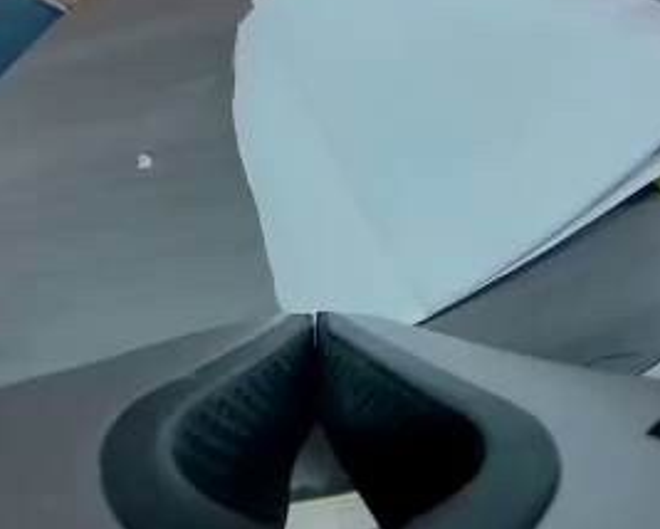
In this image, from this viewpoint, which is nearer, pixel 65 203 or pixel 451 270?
pixel 451 270

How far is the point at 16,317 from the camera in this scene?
6.67 inches

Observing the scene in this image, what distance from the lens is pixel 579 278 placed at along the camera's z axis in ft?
0.49

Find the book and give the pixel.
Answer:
(490,100)

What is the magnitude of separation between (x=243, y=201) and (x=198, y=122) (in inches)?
3.59

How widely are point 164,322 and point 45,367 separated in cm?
6.1

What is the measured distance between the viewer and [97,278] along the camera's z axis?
0.18 m

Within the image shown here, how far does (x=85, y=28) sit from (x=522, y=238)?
24.54 inches

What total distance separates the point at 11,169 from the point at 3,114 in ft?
0.44

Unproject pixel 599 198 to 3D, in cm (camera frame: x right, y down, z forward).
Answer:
(11.9, -2.1, 14.8)

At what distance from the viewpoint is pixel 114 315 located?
0.17 metres

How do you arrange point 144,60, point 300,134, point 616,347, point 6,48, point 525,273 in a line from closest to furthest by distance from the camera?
point 616,347
point 525,273
point 300,134
point 144,60
point 6,48

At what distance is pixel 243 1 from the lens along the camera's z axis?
1.262ft

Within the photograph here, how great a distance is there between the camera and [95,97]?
289 millimetres

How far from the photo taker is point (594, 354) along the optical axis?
132mm

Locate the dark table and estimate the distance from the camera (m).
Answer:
(67, 226), 0.201 m

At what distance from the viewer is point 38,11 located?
84.6cm

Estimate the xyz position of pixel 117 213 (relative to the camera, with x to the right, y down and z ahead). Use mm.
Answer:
(-123, -23, 201)

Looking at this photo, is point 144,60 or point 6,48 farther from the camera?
point 6,48
